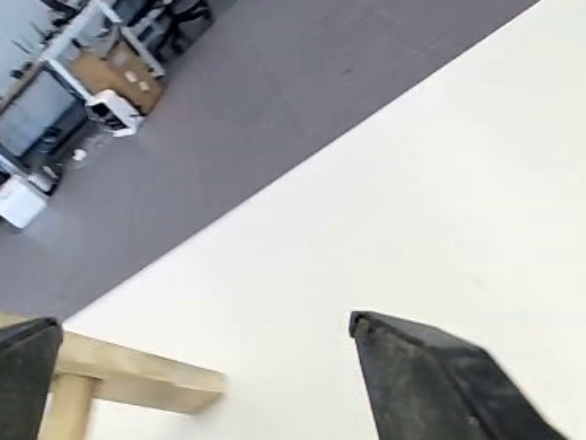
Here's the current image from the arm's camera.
Determine whether the surface at (465, 421) or the surface at (377, 415) is closer to the camera. Answer in a sentence.
=> The closer one is the surface at (465, 421).
Tell me how far into the scene the surface at (423, 332) sits, measured from the camera. I need it in metres. Roughly is fine. Tell me briefly.
=> About 0.08 m.
How far off is the surface at (468, 428) from whoever took this picture (metres)? Roughly is fine. Tell me briefly.
=> 0.06 m from the camera.
Depth reading at the surface at (497, 429) (metres)? Roughly is fine. Tell me briefly.
=> Maybe 0.06 m.
